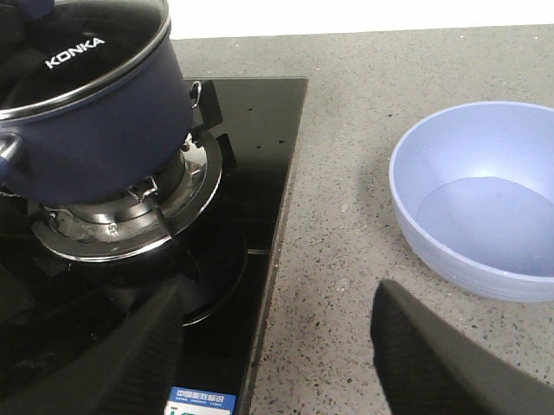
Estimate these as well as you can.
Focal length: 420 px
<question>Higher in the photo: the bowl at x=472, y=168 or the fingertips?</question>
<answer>The bowl at x=472, y=168 is higher in the photo.</answer>
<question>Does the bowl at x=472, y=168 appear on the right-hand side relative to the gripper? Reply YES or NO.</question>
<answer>YES.</answer>
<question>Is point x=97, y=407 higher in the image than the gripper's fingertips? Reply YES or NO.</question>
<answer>NO.</answer>
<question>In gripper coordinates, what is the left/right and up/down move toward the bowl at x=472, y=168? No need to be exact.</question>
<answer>Move 16 centimeters to the right and 3 centimeters down.</answer>
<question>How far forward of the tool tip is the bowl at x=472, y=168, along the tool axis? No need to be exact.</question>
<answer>About 23 centimeters along the axis.</answer>
